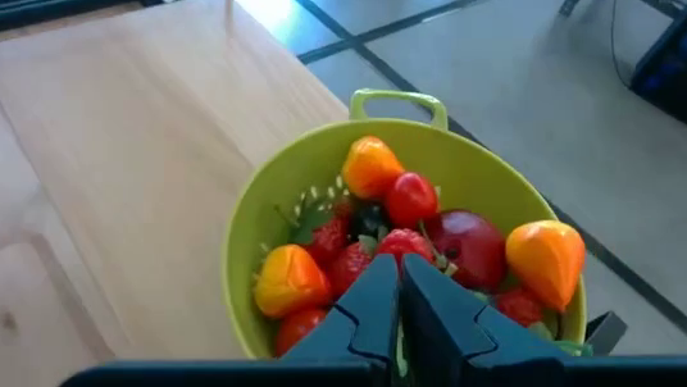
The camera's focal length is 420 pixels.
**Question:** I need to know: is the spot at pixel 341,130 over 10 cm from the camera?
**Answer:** yes

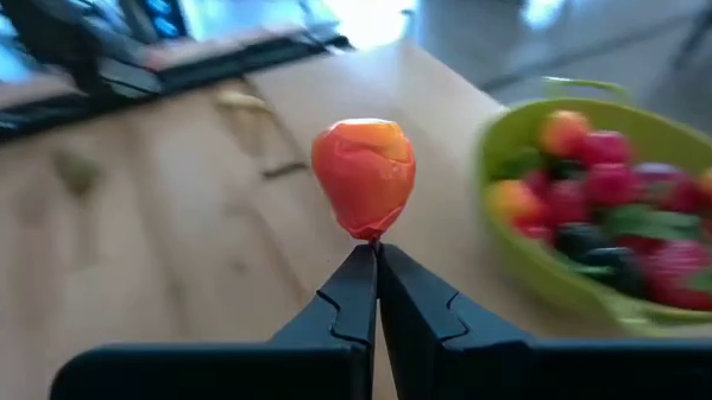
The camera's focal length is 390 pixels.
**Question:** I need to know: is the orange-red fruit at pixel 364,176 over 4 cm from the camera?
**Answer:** yes

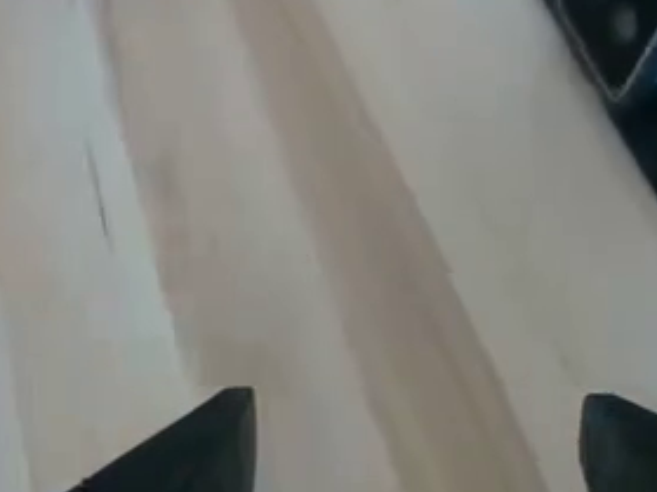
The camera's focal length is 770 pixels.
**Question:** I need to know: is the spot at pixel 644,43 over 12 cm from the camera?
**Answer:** yes

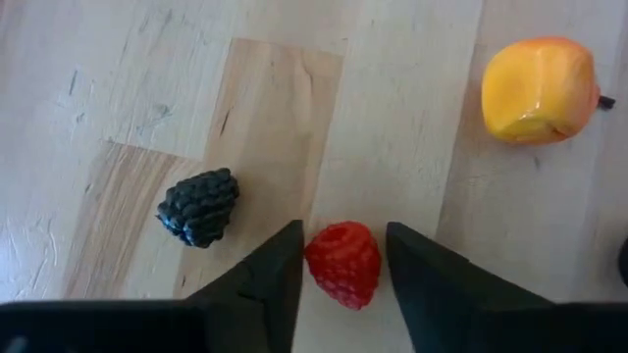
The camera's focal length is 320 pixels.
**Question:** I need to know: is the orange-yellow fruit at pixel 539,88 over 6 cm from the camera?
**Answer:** yes

